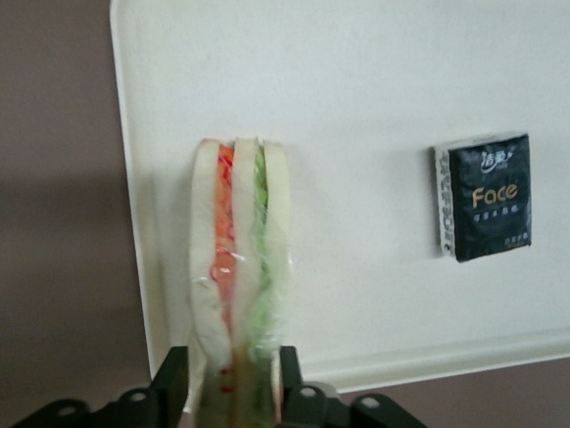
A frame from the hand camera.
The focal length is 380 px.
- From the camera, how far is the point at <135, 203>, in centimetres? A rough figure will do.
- 22 cm
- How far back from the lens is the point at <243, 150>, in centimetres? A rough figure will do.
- 18 cm
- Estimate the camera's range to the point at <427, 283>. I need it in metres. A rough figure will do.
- 0.27 m
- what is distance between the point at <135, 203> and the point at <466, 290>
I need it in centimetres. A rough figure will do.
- 23 cm
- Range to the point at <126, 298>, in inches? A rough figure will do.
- 9 in
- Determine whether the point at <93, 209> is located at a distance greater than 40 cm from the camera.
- no
